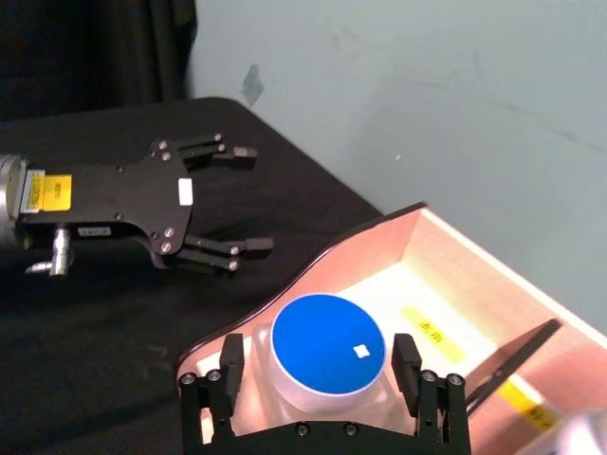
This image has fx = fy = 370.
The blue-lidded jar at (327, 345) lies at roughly fifteen centimetres from the camera.
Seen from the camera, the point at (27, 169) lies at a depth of twenty-two centimetres.
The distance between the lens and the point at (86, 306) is thirty-three centimetres.
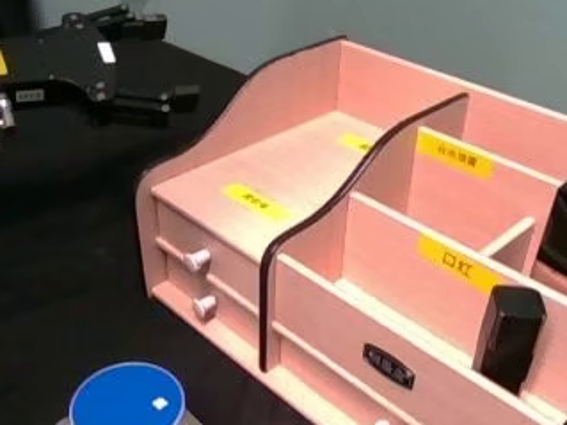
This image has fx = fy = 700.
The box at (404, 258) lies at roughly thirty-eight centimetres from the camera.
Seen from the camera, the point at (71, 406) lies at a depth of thirty-two centimetres.
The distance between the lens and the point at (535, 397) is thirty-four centimetres.
